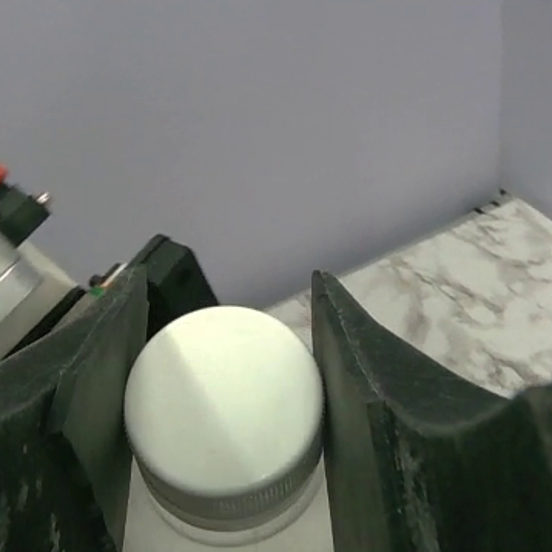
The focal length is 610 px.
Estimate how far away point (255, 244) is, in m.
0.813
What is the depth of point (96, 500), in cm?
9.7
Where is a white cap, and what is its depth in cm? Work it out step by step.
Position in the image: (225, 387)
Opposite edges: (224, 307), (224, 529)
Size in pixels = 529 − 307 = 222 px
Actual size ≈ 4.2 cm
Distance = focal length × actual size / size in pixels = 610 × 4.2 / 222 = 11.5 cm
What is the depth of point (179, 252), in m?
0.229
